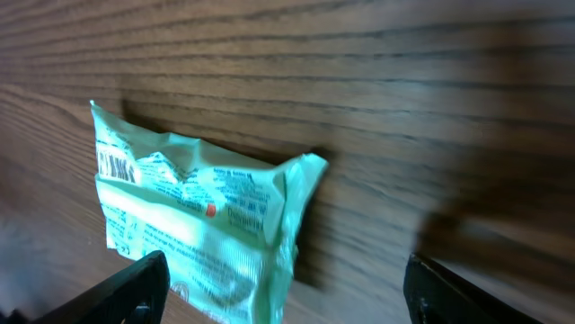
Operator: How should the jaws travel relative to themselves to get to the teal snack packet near <202, 203>? Tell me briefly.
Robot: That's 3.2cm left, 0.8cm up and 2.5cm forward.
Operator: How far is the white barcode label near <114, 166> laterally from where the fingertips are? Tell me briefly.
Robot: About 8.2cm left, I think.
Operator: How far ahead along the tool axis is the white barcode label near <114, 166> from the TCP? Tell me briefly.
Robot: Something like 5.3cm.
